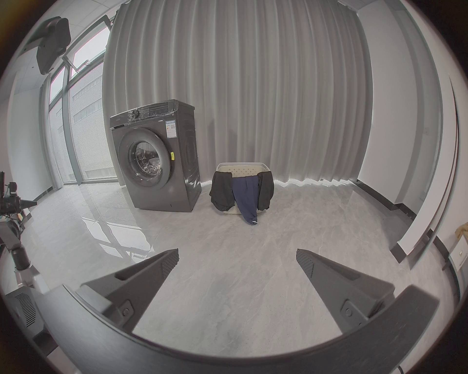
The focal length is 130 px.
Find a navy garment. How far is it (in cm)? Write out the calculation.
Location: (244, 186)
Edge pixels: (245, 176), (245, 219)
Size in pixels = 219 - 176 = 43 px
Actual size ~ 30.5 cm
Distance from the camera = focal length * actual size / size in pixels = 130 * 30.5 / 43 = 92.2 cm
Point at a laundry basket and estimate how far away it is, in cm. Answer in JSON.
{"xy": [239, 169], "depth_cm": 108.2}
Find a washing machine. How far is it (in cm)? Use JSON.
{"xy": [153, 136], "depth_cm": 72.5}
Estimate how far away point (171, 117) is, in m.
0.68
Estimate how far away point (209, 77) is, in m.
0.97
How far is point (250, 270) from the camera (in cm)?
58.9
